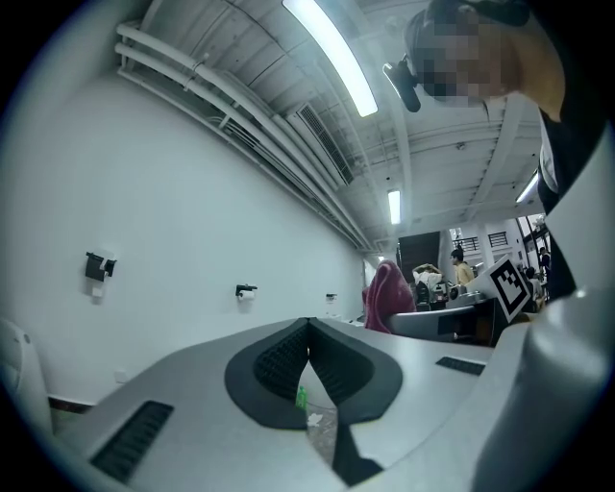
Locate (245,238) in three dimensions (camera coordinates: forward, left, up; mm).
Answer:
(1372, 593, 88)

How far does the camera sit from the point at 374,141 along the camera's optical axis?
5.127 ft

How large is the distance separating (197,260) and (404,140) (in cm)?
242.8

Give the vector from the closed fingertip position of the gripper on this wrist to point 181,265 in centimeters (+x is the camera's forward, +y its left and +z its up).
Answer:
(75.3, 91.1, -7.7)

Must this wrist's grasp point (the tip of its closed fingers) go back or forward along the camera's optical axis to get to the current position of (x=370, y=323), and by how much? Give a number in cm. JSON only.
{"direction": "forward", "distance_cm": 5.1}

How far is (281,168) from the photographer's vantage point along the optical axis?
1769 mm

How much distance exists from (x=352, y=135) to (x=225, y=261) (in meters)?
2.037

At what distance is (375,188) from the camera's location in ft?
7.127

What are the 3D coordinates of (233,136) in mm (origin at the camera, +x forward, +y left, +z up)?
(1252, 773, 1198)

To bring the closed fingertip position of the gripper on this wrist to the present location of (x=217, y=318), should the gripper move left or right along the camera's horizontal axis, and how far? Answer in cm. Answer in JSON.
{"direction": "left", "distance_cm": 72.2}

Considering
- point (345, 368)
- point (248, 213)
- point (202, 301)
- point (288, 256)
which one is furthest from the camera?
point (288, 256)

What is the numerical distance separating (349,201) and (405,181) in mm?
1190

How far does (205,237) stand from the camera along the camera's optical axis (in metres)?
1.046

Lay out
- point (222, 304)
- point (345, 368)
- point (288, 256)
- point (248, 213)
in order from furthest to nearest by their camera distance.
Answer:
1. point (288, 256)
2. point (248, 213)
3. point (222, 304)
4. point (345, 368)

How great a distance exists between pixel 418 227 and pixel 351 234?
1.966 m

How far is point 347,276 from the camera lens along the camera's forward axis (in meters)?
3.541

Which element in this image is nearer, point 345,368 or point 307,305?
point 345,368

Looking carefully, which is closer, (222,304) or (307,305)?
(222,304)

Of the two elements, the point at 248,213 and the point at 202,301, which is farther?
the point at 248,213

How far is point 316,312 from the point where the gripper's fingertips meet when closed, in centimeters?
229.2

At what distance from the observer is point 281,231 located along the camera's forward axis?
181.2 cm

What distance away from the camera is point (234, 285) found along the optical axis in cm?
120.0

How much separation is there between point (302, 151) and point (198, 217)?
129.7cm

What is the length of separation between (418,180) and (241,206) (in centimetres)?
276.6

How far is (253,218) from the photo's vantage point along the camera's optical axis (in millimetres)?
1483

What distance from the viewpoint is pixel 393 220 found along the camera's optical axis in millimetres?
2700

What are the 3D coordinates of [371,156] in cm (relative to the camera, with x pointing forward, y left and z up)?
(178.8, -94.4, 132.0)
